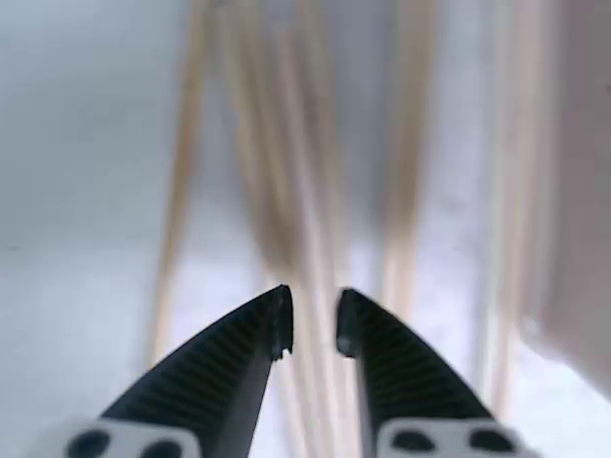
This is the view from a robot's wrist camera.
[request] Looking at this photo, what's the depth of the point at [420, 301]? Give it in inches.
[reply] 6.0in
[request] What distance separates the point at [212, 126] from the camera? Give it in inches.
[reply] 5.6in
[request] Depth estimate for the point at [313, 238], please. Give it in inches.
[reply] 5.6in
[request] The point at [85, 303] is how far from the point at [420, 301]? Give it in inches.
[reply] 4.3in
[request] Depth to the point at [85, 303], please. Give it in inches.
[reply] 6.0in
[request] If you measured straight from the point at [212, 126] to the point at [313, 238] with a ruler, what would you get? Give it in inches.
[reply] 1.8in
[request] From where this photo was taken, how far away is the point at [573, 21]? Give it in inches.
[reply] 5.5in
